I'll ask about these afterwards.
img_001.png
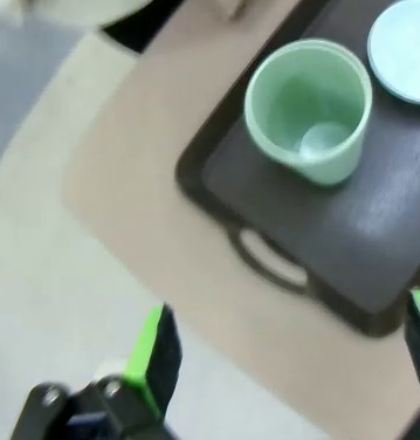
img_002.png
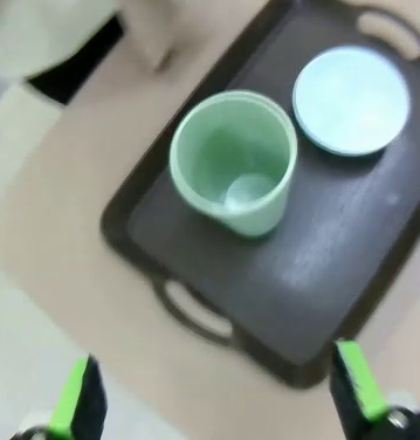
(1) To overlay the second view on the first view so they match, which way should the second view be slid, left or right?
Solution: right
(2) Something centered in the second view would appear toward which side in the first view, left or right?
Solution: right
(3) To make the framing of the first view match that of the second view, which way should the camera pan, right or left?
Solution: right
